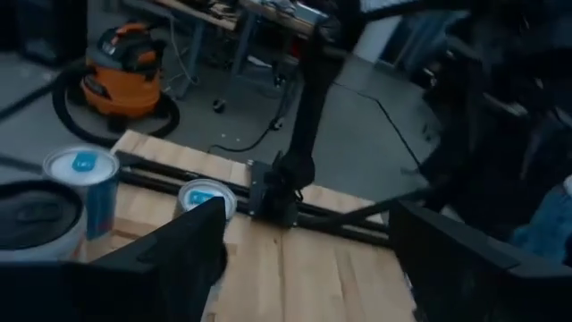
1. How far are the pincers' tips from the silver can seen at [201, 189]? (in cm)
Roughly 18.4 centimetres
